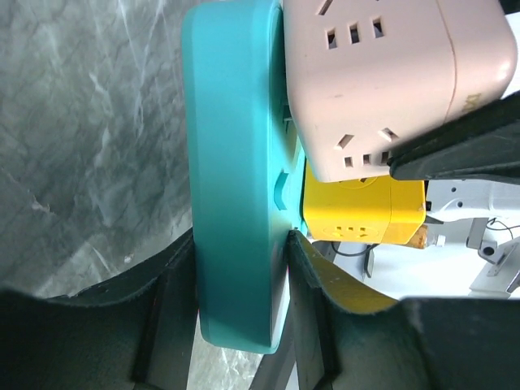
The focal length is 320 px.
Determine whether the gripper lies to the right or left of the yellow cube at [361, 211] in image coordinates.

left

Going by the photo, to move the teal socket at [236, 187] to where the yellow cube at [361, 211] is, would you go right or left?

right

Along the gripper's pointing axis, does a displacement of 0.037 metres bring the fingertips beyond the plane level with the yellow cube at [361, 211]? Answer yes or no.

yes

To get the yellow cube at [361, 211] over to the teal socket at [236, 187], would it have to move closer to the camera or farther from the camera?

closer

